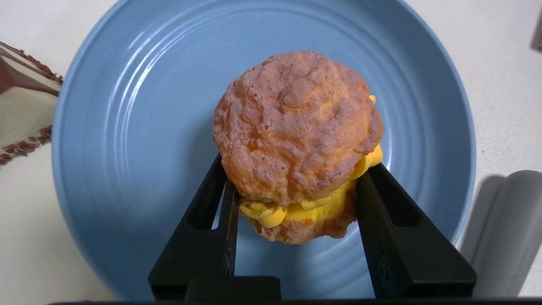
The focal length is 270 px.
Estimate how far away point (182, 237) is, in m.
0.084
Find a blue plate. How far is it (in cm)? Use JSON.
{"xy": [166, 51], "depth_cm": 15.4}
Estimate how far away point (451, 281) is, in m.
0.068
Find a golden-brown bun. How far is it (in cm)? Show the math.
Position in the image: (298, 127)
Endpoints: (221, 159), (368, 96)
Size in the image = sqrt((368 - 221)**2 + (159 - 96)**2) = 160 px
Physical size ~ 5.9 cm
Depth = focal length * physical size / size in the image = 270 * 5.9 / 160 = 10.0 cm
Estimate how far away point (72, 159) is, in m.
0.124
